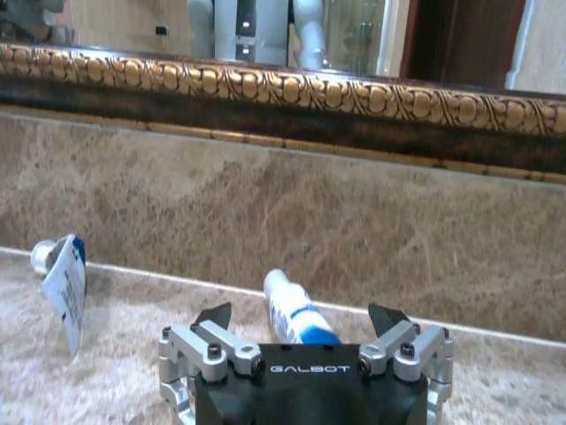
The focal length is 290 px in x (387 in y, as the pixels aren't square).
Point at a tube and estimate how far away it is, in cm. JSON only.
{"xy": [290, 309], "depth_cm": 24.4}
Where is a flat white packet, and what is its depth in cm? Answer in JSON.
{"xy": [64, 282], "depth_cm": 23.3}
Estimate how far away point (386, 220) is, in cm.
28.8
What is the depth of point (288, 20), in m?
1.016
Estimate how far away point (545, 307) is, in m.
0.285
